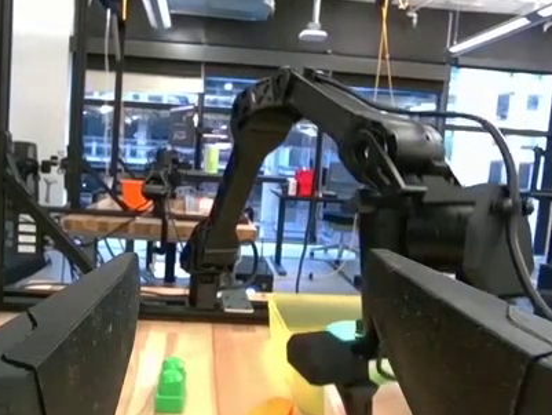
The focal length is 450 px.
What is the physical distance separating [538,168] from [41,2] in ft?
16.425

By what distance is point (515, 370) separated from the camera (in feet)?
0.218

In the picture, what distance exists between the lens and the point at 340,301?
0.784 meters

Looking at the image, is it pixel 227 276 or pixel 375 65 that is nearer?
pixel 227 276

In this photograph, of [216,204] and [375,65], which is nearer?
[216,204]

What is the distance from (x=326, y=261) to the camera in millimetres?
4471

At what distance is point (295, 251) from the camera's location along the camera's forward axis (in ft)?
14.307

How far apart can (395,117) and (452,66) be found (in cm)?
472.9

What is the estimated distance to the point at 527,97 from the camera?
15.909 ft

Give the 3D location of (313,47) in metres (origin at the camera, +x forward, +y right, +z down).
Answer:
(4.446, 0.350, -1.560)

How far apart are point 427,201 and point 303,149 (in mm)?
3924

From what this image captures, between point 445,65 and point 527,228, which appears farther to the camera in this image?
point 445,65

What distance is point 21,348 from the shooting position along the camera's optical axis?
0.192ft

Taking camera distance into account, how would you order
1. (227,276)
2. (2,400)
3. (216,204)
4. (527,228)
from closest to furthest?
(2,400)
(527,228)
(216,204)
(227,276)

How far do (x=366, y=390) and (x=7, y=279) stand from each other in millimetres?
651

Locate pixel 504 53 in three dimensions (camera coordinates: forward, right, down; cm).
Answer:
(476.2, 226.4, -154.4)

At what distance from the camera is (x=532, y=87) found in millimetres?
4850

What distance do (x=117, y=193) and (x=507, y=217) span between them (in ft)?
6.601

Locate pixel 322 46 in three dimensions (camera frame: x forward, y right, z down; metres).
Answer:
(4.452, 0.443, -1.572)

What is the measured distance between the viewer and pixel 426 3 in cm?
432.5

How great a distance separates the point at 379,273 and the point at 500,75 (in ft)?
17.581

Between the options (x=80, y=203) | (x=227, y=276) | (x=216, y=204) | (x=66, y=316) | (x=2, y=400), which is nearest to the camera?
(x=2, y=400)

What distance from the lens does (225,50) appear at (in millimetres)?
4316
